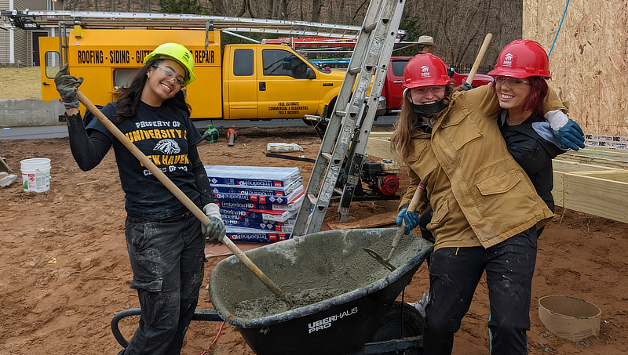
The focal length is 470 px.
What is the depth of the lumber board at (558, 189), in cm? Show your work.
Endpoints: (557, 170), (557, 206)
True span ≈ 29.3 cm
Span in pixels = 206 − 170 = 36 px
Depth = focal length × true span / span in pixels = 470 × 29.3 / 36 = 382.5 cm
